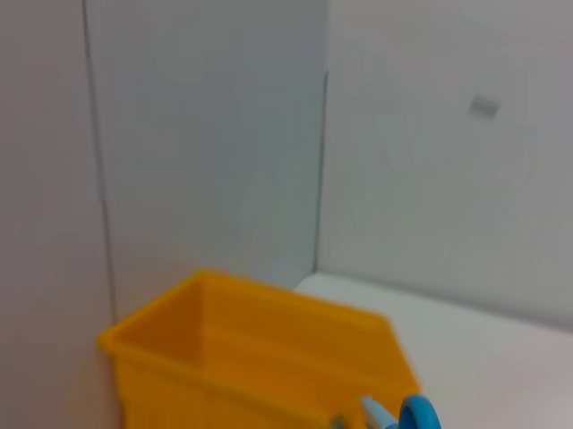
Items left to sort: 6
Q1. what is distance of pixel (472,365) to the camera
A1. About 595 mm.

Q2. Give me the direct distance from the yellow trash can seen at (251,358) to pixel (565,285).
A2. About 407 mm.

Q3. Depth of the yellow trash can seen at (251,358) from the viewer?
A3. About 513 mm.

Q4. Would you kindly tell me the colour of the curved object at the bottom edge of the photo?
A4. The curved object at the bottom edge is bright blue.

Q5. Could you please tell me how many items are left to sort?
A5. There are 6 items left to sort.

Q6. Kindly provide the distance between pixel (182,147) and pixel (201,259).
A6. About 116 mm.

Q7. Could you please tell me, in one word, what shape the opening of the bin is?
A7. Rectangular

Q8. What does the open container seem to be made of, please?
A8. Probably plastic

